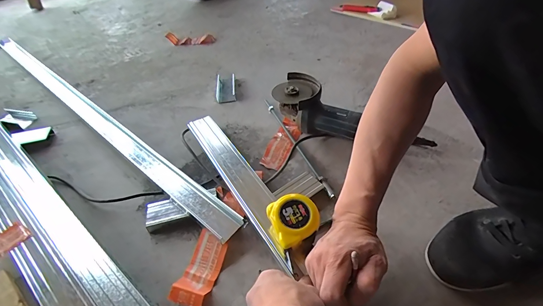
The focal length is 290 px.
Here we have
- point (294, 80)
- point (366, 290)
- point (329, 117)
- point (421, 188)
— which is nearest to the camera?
point (366, 290)

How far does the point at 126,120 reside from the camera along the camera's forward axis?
0.715 metres

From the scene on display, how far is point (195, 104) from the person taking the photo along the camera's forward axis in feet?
2.480

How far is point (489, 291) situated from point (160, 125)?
68.9cm

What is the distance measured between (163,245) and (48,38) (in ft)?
3.494

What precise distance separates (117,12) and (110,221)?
1109 mm

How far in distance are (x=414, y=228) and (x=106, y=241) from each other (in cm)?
49.3

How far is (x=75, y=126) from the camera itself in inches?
27.80

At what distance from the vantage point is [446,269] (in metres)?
0.383

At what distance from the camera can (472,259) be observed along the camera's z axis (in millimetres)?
371

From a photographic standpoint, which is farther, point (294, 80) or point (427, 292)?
point (294, 80)

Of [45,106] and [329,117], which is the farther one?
[45,106]

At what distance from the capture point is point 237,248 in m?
0.456

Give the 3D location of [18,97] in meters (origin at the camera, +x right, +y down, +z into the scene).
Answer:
(-0.708, -0.157, 0.814)

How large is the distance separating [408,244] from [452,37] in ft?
1.103

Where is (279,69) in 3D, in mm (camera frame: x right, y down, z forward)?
(25, -246, 858)

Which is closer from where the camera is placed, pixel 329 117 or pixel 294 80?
pixel 329 117

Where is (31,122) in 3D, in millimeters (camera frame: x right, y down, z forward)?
(-610, -77, 737)

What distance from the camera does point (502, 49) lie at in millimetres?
175

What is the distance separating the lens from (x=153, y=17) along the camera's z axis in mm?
1235

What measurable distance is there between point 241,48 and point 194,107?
0.316 m

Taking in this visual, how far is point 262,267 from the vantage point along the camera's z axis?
434 millimetres

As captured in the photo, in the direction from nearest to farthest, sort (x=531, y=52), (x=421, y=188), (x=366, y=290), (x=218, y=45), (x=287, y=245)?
1. (x=531, y=52)
2. (x=366, y=290)
3. (x=287, y=245)
4. (x=421, y=188)
5. (x=218, y=45)
